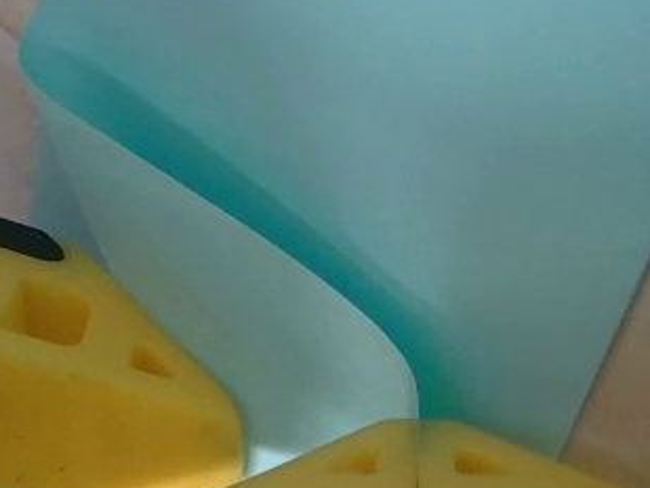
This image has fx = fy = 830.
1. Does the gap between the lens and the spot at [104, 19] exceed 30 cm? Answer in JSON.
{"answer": false}
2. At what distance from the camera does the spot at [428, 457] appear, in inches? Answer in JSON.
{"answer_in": 3}
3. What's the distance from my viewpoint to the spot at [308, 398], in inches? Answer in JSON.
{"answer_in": 4}
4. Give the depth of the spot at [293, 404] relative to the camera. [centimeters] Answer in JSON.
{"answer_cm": 11}
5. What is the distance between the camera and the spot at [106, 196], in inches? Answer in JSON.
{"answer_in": 5}
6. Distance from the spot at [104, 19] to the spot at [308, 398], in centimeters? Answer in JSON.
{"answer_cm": 6}
